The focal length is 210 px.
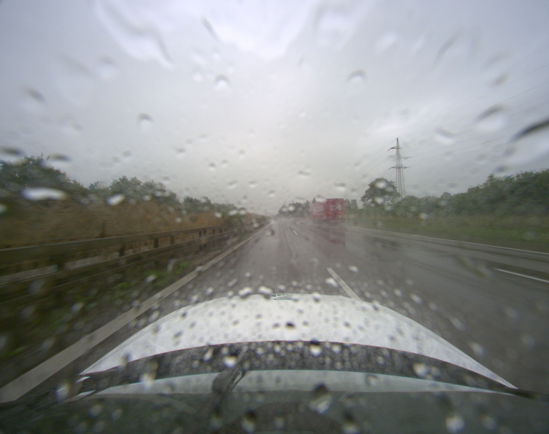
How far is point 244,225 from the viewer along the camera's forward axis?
1802 cm

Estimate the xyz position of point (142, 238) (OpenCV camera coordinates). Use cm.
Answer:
(-429, 70, 646)

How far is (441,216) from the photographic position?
77.4ft

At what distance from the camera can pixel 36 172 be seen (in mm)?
26581

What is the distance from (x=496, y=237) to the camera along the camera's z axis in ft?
42.8

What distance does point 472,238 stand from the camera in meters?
14.8

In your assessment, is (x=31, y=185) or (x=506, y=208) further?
(x=31, y=185)

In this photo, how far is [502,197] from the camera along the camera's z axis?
18969 millimetres

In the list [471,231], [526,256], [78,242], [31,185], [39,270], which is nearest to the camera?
[78,242]

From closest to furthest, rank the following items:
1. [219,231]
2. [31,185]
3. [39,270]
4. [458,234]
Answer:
[39,270] < [219,231] < [458,234] < [31,185]

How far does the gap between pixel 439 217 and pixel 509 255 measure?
1966 cm

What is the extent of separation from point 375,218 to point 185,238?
3490 centimetres

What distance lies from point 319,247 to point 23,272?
27273 millimetres

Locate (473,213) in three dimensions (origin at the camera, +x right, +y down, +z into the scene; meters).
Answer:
(19.14, -0.27, 20.15)

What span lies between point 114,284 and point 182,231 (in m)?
3.10

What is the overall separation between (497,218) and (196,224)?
23412 mm

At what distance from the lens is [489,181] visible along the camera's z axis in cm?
2025

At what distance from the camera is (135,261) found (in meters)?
4.83

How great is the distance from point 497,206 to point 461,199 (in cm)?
353

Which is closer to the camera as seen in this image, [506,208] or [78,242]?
[78,242]

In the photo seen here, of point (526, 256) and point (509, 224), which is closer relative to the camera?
point (526, 256)

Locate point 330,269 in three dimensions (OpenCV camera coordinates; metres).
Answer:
(1.51, 1.53, 5.89)

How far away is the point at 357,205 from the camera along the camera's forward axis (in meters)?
28.0
